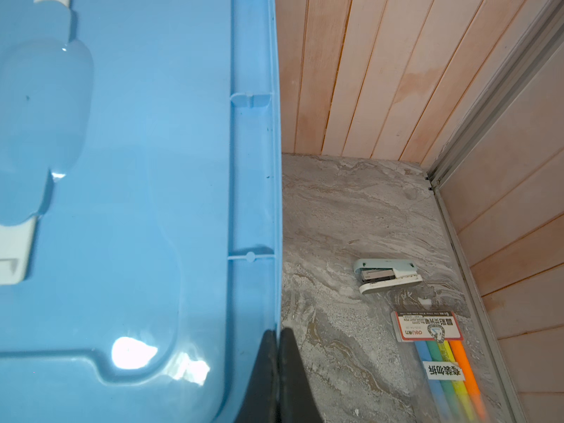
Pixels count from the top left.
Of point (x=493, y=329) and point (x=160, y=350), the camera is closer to point (x=160, y=350).
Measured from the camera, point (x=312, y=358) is 35.4 cm away.
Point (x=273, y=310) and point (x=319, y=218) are 39.9 cm apart.
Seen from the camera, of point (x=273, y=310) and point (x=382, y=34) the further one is point (x=382, y=34).
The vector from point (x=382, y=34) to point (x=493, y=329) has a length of 51.6 cm.
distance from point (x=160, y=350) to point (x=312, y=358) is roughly 31.3 cm
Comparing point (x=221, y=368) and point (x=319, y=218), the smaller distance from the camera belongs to point (x=221, y=368).
